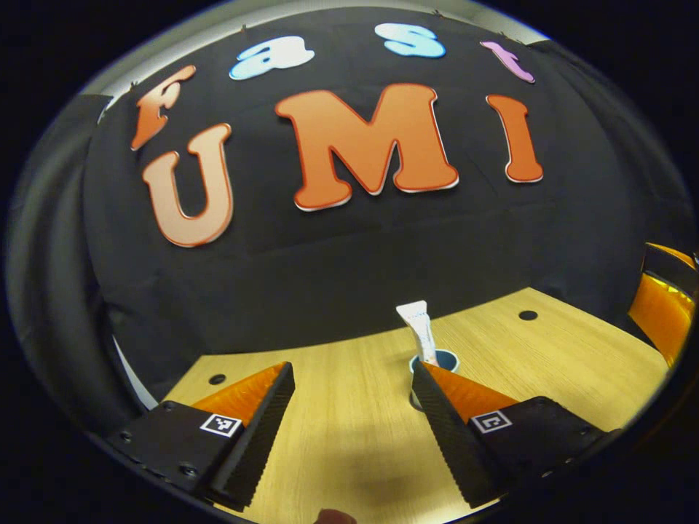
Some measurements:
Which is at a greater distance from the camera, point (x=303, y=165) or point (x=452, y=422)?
point (x=303, y=165)
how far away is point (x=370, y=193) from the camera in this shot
around 16.9 inches
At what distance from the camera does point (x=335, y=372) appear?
around 18.3 inches
